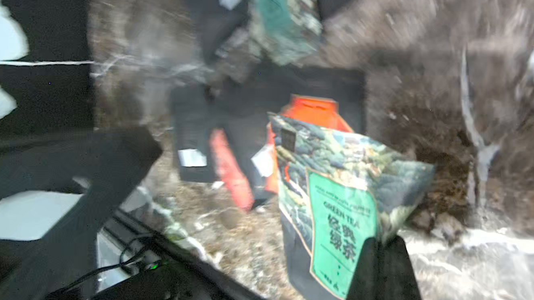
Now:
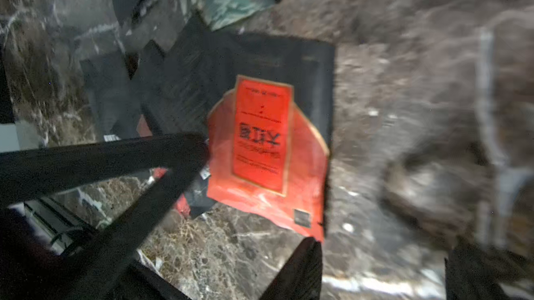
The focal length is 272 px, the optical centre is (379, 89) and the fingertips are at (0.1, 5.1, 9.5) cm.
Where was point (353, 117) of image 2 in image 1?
[379, 121]
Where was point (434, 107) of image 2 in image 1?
[434, 109]
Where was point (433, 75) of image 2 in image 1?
[432, 87]
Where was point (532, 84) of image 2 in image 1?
[495, 88]
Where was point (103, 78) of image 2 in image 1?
[186, 105]
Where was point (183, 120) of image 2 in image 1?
[251, 132]
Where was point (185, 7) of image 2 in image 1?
[258, 50]
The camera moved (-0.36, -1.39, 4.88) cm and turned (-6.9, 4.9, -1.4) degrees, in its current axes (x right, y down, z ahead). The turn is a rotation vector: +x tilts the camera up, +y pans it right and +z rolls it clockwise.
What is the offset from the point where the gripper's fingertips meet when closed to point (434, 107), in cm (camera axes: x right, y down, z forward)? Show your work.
Match in image 1: (434, 109)
Lens distortion: small
With the camera's turn undone = (434, 109) rotated by (6.9, -4.9, 1.4) degrees = (410, 77)
Disparity in y = 77 - 107 = -30 px
Pixels from centre = 77 - 89 = -12 px
Depth = (focal length * move down - pixels from centre * move ahead) / disparity = (272 * (-1.39) - (-12) * 4.88) / (-30) = (-378.08 - (-58.56)) / (-30) = -319.52 / (-30) = 10.7 cm
Right of the camera = (x - centre x) * depth / focal length = (434 - 379) * 10.7 / 272 = 2.2 cm
Down from the camera = (y - centre y) * depth / focal length = (107 - 89) * 10.7 / 272 = 0.7 cm
Offset = (right, down, depth) - fingertips = (2.2, 0.7, 10.7) - (0.1, 5.1, 9.5) = (2.1, -4.4, 1.2) cm
Would closing now pinch that exact spot? no
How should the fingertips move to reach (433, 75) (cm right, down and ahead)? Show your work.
Match in image 1: (432, 87)
Lens distortion: small
With the camera's turn undone = (432, 87) rotated by (6.9, -4.9, 1.4) degrees = (409, 55)
Disparity in x = 409 - 433 = -24 px
Pixels from centre = 409 - 379 = 30 px
Depth = (focal length * move right - pixels from centre * move ahead) / disparity = (272 * (-0.36) - 30 * 4.88) / (-24) = (-97.92 - 146.4) / (-24) = -244.32 / (-24) = 10.2 cm
Right of the camera = (x - centre x) * depth / focal length = (433 - 379) * 10.2 / 272 = 2.0 cm
Down from the camera = (y - centre y) * depth / focal length = (75 - 89) * 10.2 / 272 = -0.5 cm
Offset = (right, down, depth) - fingertips = (2.0, -0.5, 10.2) - (0.1, 5.1, 9.5) = (1.9, -5.6, 0.7) cm
Would closing now pinch that exact spot? no
